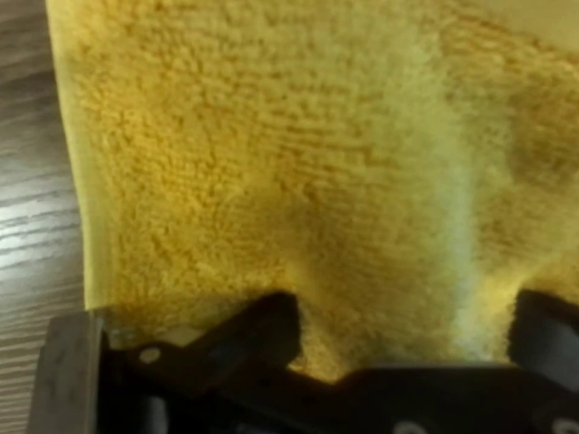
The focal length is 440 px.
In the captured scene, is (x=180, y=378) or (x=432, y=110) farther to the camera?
(x=432, y=110)

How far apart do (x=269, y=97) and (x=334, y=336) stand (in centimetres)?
7.4

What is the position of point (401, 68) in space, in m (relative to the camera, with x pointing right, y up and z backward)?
(0.028, 0.037, -0.108)

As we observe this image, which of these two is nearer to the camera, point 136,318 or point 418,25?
point 418,25

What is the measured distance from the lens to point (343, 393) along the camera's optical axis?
0.079 meters

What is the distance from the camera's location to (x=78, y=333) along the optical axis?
104 millimetres

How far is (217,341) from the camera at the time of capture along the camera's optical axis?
103mm

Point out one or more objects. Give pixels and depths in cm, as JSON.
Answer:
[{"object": "folded yellow cloth", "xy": [263, 138], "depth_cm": 11.7}]

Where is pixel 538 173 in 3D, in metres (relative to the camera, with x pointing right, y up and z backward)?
(0.065, 0.012, -0.113)

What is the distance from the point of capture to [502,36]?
105 millimetres

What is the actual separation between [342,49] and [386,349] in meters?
0.088

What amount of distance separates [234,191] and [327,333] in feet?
0.172

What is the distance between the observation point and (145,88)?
0.375 feet

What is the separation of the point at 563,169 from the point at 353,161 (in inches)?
2.15

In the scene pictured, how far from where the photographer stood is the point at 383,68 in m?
0.109

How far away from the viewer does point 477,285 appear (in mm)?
126

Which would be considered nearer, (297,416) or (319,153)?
(297,416)

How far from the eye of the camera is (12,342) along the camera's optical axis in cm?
15.2
